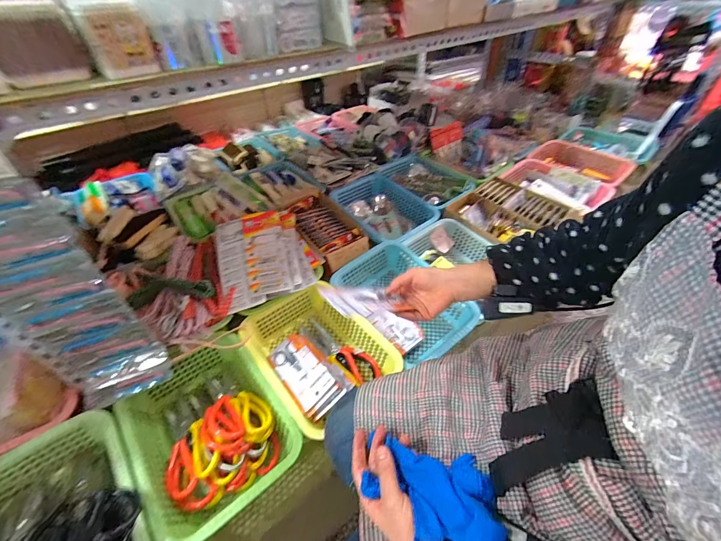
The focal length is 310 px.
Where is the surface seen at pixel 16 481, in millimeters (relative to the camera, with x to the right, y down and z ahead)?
(-522, 321, 471)

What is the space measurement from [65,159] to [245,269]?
1.62m

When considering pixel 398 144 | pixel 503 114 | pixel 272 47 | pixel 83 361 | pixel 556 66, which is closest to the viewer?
pixel 272 47

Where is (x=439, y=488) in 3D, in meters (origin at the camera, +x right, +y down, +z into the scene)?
(0.088, 0.240, 0.342)

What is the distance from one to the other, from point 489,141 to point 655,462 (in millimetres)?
1145

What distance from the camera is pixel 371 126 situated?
4.128 feet

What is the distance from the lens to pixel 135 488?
0.44 m

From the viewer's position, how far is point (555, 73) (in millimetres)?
1566

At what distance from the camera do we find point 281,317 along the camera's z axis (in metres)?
0.71

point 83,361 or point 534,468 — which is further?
point 83,361

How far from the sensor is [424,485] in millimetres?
348

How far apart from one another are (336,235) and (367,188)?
9.67 inches

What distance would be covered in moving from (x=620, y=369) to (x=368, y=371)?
1.549ft

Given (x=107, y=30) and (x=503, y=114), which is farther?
(x=503, y=114)

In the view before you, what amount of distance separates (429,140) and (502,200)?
404 millimetres

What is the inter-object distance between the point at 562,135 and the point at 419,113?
58.1 cm

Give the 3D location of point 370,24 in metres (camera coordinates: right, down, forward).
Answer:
(0.017, -0.432, 0.545)

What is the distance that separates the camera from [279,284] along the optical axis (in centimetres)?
67.1

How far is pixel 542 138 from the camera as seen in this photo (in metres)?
1.22

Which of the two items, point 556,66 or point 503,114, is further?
point 556,66

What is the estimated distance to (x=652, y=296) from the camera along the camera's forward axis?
231mm

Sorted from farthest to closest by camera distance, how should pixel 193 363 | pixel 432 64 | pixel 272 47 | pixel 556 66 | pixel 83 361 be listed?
pixel 432 64, pixel 556 66, pixel 193 363, pixel 83 361, pixel 272 47

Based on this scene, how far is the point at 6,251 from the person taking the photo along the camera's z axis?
376mm
